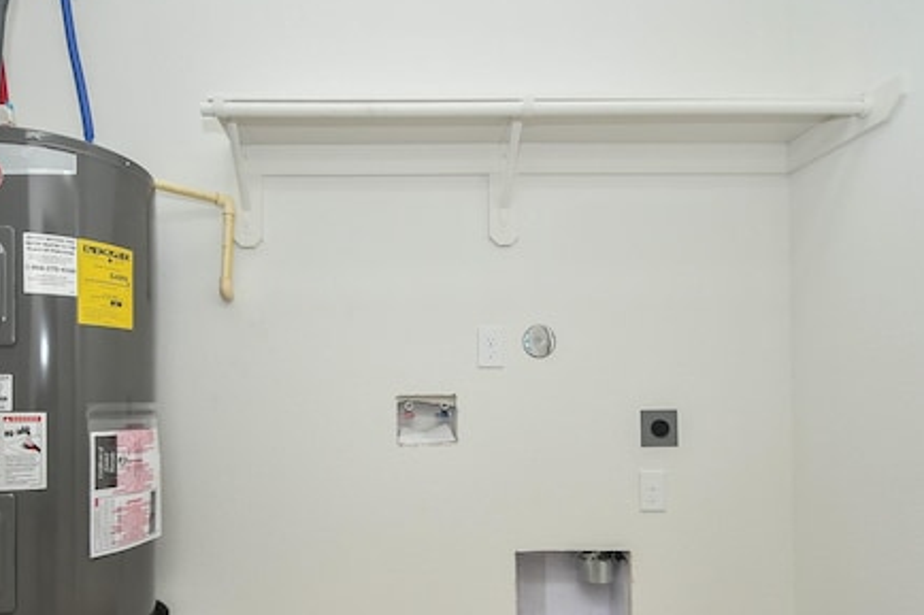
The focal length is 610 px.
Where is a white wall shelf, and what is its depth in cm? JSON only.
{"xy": [539, 137], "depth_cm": 174.7}
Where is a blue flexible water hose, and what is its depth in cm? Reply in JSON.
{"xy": [73, 47], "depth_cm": 164.3}
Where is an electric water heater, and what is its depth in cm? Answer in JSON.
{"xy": [33, 403], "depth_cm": 125.0}
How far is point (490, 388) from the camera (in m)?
1.78
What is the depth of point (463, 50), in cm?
179.1
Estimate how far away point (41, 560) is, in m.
1.26
